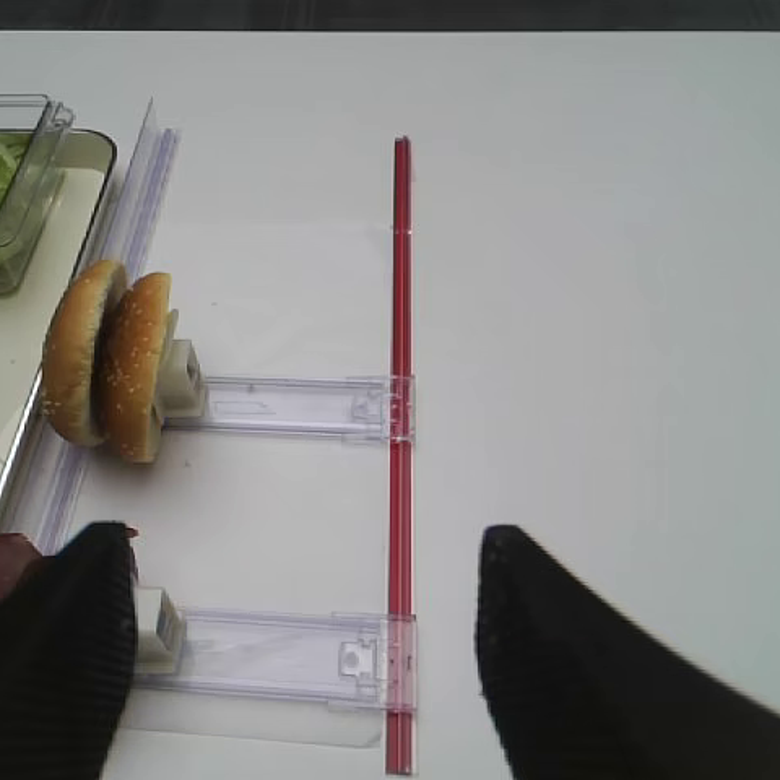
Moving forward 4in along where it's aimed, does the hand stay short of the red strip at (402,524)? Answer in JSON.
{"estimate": true}
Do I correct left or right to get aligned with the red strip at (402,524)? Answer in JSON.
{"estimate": "right"}
